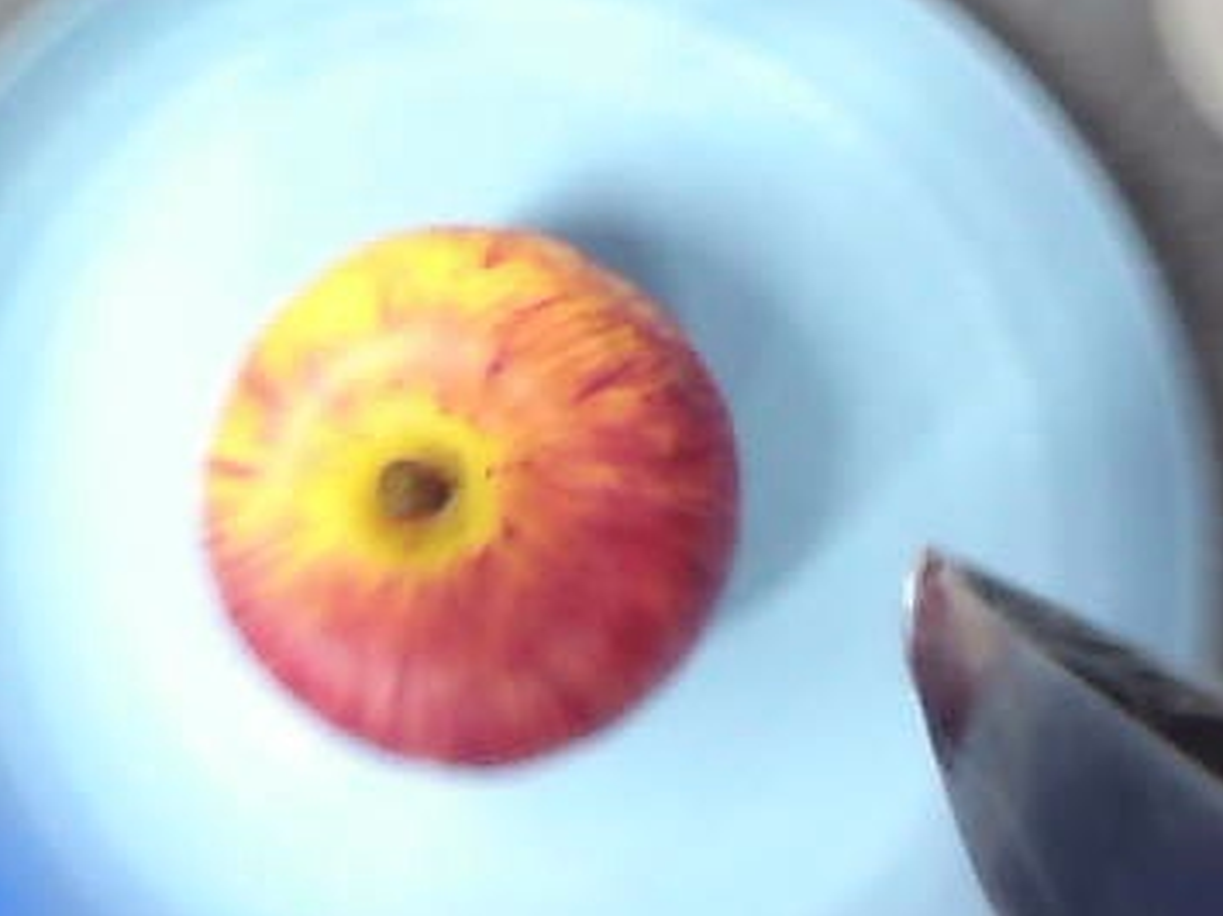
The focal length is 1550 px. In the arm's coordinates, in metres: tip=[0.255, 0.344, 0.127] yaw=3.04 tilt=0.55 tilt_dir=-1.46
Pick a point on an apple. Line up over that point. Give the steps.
Apple: pixel (477, 470)
Spot straight below the gripper: (471, 583)
Offset right in the image ~ 0.001 m
Offset up in the image ~ 0.012 m
Image right, in the arm's axes = (cos(yaw), sin(yaw)) = (cos(3.04), sin(3.04)) = (-0.995, 0.101)
Image up, in the arm's axes = (-sin(yaw), cos(yaw)) = (-0.101, -0.995)
Move = offset right * image right + offset up * image up = 0.001 * (-0.995, 0.101) + 0.012 * (-0.101, -0.995) = (-0.002, -0.012) m
Goal = tip + move = (0.255, 0.344) + (-0.002, -0.012) = (0.253, 0.332) m
Length of the move = sqrt((-0.002)**2 + (-0.012)**2) = 0.012 m
Lined up before moving (within 0.02 m)? 0.012 < 0.02, so yes
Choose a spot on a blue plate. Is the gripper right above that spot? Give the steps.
Blue plate: pixel (621, 53)
Spot straight below the gripper: (471, 583)
Offset right in the image ~ 0.017 m
Offset up in the image ~ 0.079 m
Image right, in the arm's axes = (cos(yaw), sin(yaw)) = (cos(3.04), sin(3.04)) = (-0.995, 0.101)
Image up, in the arm's axes = (-sin(yaw), cos(yaw)) = (-0.101, -0.995)
Move = offset right * image right + offset up * image up = 0.017 * (-0.995, 0.101) + 0.079 * (-0.101, -0.995) = (-0.025, -0.077) m
Goal = tip + move = (0.255, 0.344) + (-0.025, -0.077) = (0.230, 0.267) m
Length of the move = sqrt((-0.025)**2 + (-0.077)**2) = 0.081 m
Lined up (within 0.02 m)? 0.081 >= 0.02, so no
